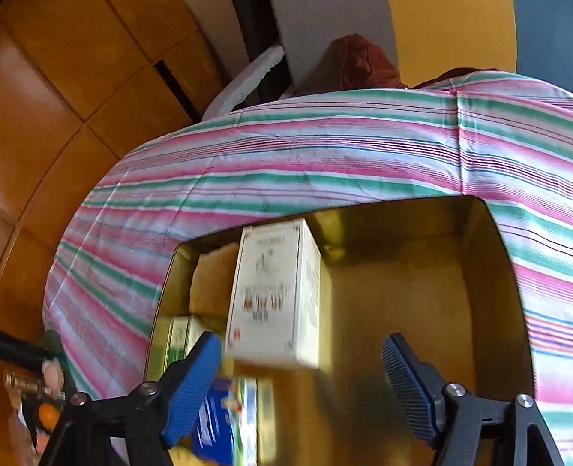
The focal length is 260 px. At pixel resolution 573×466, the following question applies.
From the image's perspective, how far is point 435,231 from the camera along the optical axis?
0.641 ft

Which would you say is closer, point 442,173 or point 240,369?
point 240,369

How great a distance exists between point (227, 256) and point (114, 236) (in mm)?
348

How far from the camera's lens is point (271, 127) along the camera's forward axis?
39.0 centimetres

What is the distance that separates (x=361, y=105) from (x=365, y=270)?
255 mm

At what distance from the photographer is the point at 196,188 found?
1.245ft

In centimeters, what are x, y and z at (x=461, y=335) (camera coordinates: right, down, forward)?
(13.1, 7.4, 15.5)

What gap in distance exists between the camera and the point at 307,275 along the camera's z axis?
0.584ft

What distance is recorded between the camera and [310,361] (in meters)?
0.154

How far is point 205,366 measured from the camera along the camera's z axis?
90mm

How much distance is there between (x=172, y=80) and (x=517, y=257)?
1.241 metres

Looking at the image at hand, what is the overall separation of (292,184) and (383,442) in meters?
0.273

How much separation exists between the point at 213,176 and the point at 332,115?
0.637 ft

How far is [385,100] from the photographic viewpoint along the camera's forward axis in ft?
1.072

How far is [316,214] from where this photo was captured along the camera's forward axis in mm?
204

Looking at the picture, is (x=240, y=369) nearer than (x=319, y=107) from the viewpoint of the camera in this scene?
Yes

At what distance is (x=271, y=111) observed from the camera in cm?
40.9

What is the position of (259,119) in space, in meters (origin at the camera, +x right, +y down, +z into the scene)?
(-0.047, -0.192, 0.414)

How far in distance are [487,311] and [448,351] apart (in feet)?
0.144

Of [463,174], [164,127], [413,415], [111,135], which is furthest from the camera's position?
[164,127]

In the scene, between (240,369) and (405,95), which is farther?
(405,95)

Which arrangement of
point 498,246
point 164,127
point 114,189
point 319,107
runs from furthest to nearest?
point 164,127
point 114,189
point 319,107
point 498,246

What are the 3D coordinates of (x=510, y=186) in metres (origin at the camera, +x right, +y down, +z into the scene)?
(0.233, -0.059, 0.200)
